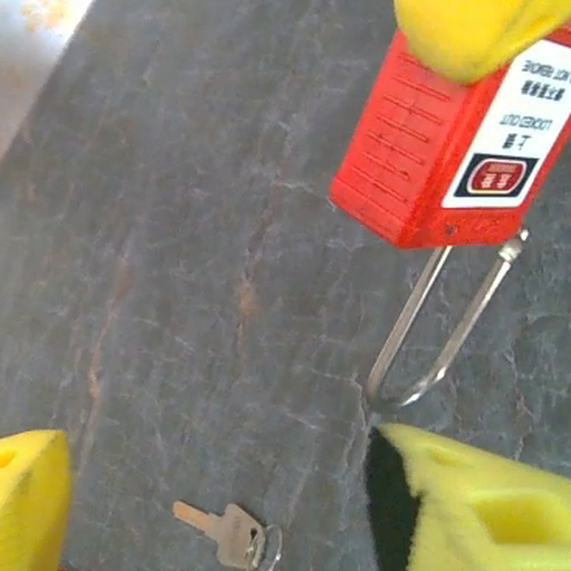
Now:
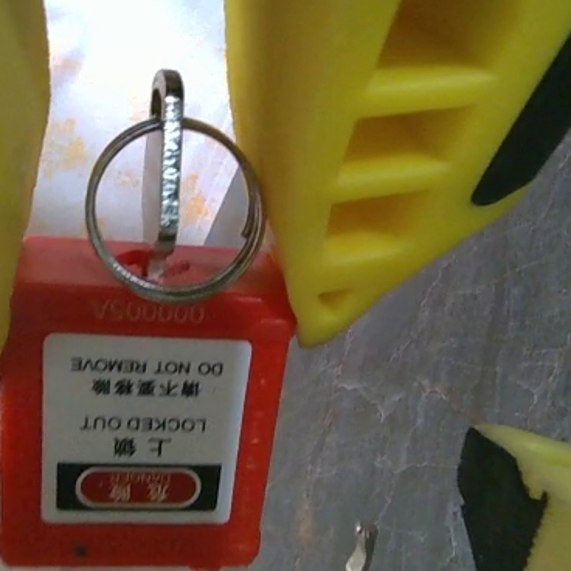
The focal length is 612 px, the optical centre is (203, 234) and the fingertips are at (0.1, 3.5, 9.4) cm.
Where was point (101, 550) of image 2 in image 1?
[459, 228]
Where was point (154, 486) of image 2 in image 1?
[504, 175]
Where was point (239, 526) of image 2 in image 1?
[525, 208]
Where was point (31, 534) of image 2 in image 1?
[429, 217]
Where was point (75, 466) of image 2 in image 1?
[480, 156]
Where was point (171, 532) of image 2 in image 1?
[494, 213]
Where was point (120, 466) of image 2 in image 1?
[499, 157]
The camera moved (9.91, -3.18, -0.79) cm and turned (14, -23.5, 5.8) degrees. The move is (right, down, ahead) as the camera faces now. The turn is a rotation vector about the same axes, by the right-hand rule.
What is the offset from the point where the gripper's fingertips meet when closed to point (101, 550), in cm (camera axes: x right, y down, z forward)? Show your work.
Same point in image 1: (459, 228)
Lens distortion: small
With the camera's turn undone = (459, 228) rotated by (-14, 23.5, -5.8) degrees = (862, 354)
Disparity in x = 862 - 101 = 761 px
Pixels from centre = 862 - 203 = 659 px
Depth = (focal length * move right - pixels from centre * move ahead) / disparity = (612 * 9.91 - 659 * (-0.79)) / 761 = (6064.92 - (-520.61)) / 761 = 6585.53 / 761 = 8.7 cm
Right of the camera = (x - centre x) * depth / focal length = (101 - 203) * 8.7 / 612 = -1.4 cm
Down from the camera = (y - centre y) * depth / focal length = (550 - 234) * 8.7 / 612 = 4.5 cm
From the fingertips = (right, down, depth) - fingertips = (-1.4, 4.5, 8.7) - (0.1, 3.5, 9.4) = (-1.5, 1.0, -0.7) cm
Would the fingertips close on that exact spot? yes
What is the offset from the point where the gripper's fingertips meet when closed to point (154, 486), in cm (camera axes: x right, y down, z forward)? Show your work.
Same point in image 1: (504, 175)
Lens distortion: small
With the camera's turn undone = (504, 175) rotated by (-14, 23.5, -5.8) degrees = (921, 276)
Disparity in x = 921 - 154 = 767 px
Pixels from centre = 921 - 203 = 718 px
Depth = (focal length * move right - pixels from centre * move ahead) / disparity = (612 * 9.91 - 718 * (-0.79)) / 767 = (6064.92 - (-567.22)) / 767 = 6632.14 / 767 = 8.6 cm
Right of the camera = (x - centre x) * depth / focal length = (154 - 203) * 8.6 / 612 = -0.7 cm
Down from the camera = (y - centre y) * depth / focal length = (486 - 234) * 8.6 / 612 = 3.5 cm
From the fingertips = (right, down, depth) - fingertips = (-0.7, 3.5, 8.6) - (0.1, 3.5, 9.4) = (-0.8, 0.0, -0.8) cm
Would the fingertips close on that exact spot? yes
